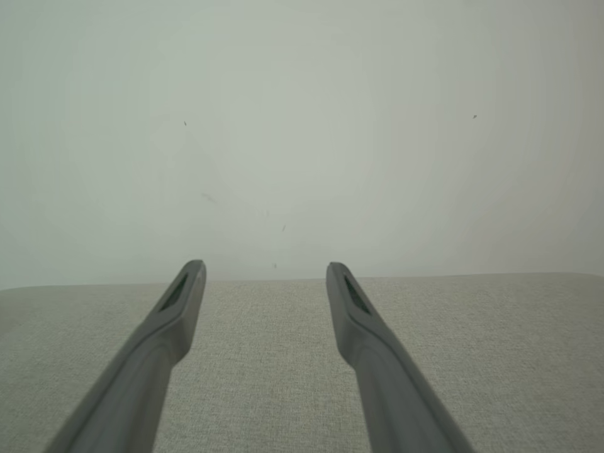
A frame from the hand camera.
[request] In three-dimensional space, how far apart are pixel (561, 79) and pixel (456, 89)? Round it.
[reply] 18 cm.
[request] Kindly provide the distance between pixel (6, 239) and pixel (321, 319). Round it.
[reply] 90 cm.
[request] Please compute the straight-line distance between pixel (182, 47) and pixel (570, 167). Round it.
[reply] 77 cm.
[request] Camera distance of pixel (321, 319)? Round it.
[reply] 35 cm.
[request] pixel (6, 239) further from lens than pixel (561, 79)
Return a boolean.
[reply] True
